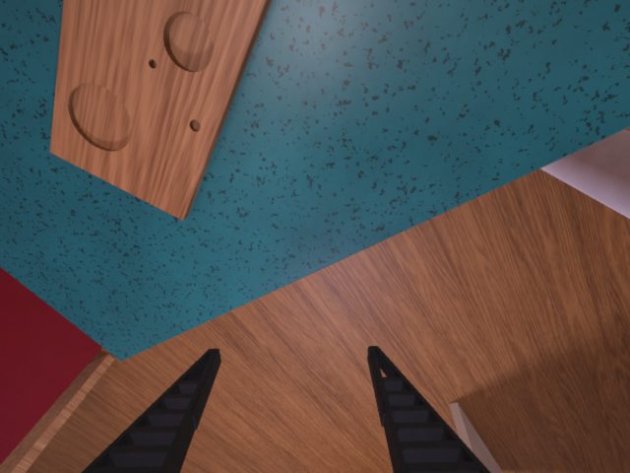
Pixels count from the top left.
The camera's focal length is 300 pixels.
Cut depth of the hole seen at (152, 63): 0.005 m
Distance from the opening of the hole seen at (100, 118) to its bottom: 0.004 m
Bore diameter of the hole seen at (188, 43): 0.028 m
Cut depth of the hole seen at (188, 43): 0.006 m
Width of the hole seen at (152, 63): 0.005 m
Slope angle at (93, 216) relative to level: 0°
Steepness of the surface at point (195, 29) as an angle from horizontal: 0°
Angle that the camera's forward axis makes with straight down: 30°
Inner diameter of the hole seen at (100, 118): 0.040 m
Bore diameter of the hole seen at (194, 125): 0.007 m
